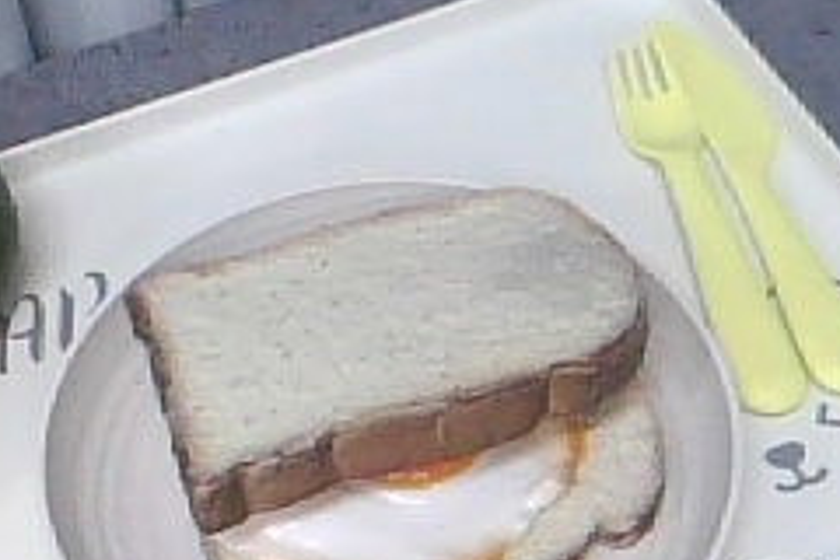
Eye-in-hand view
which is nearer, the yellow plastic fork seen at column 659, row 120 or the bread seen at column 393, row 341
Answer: the bread
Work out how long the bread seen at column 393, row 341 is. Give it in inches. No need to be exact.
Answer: ~5 in
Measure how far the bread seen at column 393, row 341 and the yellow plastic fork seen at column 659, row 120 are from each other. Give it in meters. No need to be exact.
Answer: ~0.16 m
